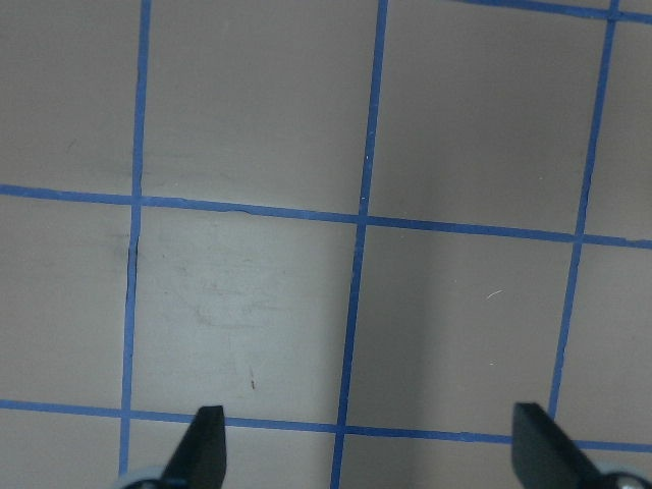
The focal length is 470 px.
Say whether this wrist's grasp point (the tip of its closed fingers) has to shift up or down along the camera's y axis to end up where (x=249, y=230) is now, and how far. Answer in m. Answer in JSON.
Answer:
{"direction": "up", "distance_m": 0.072}

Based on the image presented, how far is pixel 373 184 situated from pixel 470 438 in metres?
0.312

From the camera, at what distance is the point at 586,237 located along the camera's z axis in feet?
1.708

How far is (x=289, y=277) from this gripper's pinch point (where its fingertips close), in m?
0.358

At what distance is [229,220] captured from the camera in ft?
1.654

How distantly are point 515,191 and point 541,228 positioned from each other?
0.168 feet

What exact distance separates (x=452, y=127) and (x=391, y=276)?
0.565 feet

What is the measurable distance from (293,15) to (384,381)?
1.326 feet

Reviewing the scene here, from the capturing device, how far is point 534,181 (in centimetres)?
51.1

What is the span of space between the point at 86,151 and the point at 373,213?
1.011 ft

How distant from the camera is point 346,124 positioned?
497mm

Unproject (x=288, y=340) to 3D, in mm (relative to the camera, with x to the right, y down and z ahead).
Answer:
(-46, 107, 521)

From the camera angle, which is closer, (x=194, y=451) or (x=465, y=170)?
(x=194, y=451)

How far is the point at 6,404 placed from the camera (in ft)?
1.697

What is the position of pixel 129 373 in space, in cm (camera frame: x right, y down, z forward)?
(-22.1, 14.3, 51.8)

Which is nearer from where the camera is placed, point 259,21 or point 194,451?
point 194,451

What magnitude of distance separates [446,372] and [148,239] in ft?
1.179

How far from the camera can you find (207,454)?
12.6cm

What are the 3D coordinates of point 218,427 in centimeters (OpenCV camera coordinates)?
(-3.3, 5.4, 13.7)

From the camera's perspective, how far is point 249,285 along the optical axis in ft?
1.682

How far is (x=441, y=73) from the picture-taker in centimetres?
49.5

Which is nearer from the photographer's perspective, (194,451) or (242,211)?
(194,451)

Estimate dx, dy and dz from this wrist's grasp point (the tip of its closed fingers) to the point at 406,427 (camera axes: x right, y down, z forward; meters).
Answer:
(0.075, 0.151, 0.377)

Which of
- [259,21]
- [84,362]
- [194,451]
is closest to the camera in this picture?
[194,451]

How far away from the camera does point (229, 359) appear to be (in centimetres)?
52.1

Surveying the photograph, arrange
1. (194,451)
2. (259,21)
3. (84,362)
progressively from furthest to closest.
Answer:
(84,362)
(259,21)
(194,451)

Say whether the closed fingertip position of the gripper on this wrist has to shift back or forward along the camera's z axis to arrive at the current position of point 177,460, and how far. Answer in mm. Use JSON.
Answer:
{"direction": "back", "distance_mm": 47}
